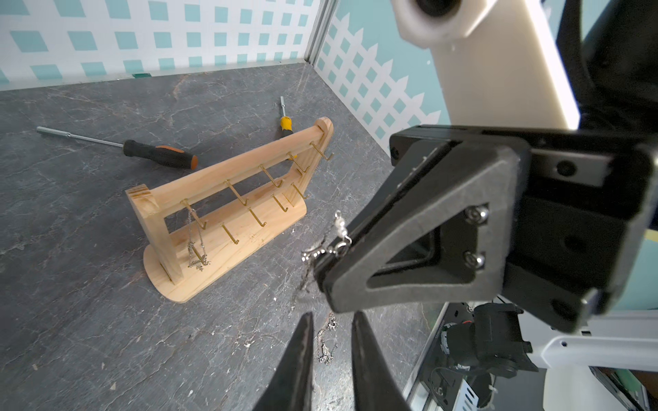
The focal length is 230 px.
> Compared with the jaws, is the screwdriver at column 167, row 156 on the left or the right?
left
> What forward distance along the gripper's pointing direction separates the fingertips from the screwdriver at column 167, row 156, in centimeters? Roughly is fine. Number only.
29
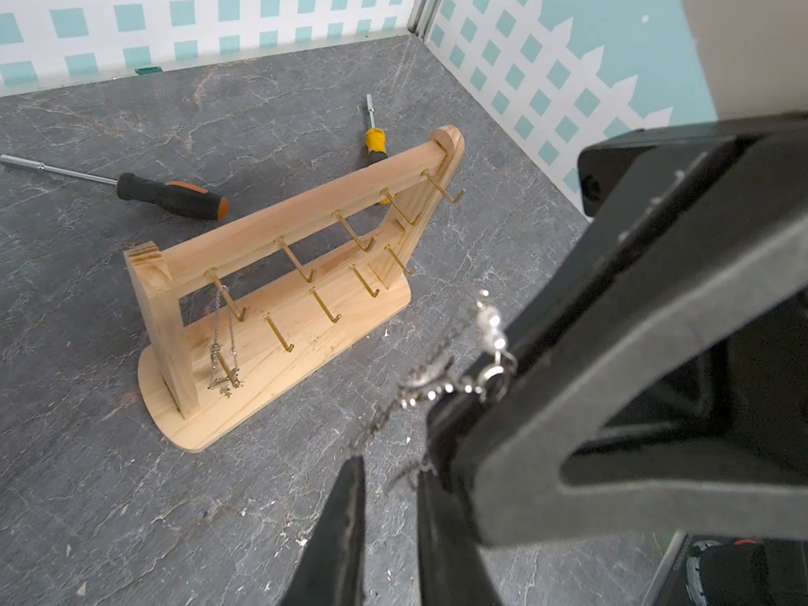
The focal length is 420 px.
> Compared with the jaws, is the screwdriver at column 180, row 198 on the left or the right?
left
> What forward distance along the gripper's pointing direction separates the fingertips from the screwdriver at column 180, row 198, in centimeters? Roughly is fine. Number only.
31
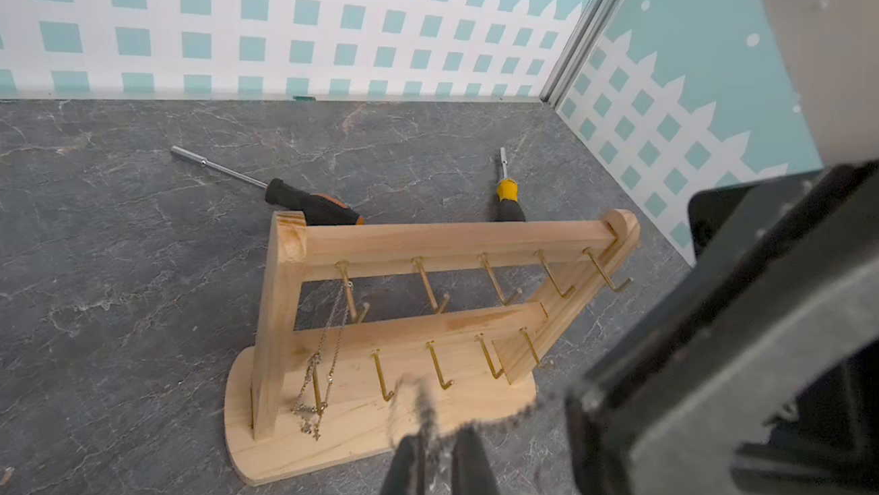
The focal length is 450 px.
> Compared with the jaws, is the screwdriver at column 325, row 210 on the left or the right?
left
> What forward distance along the gripper's pointing direction separates the fingertips from the screwdriver at column 325, row 210, in centimeters? Roughly is fine. Number only.
32
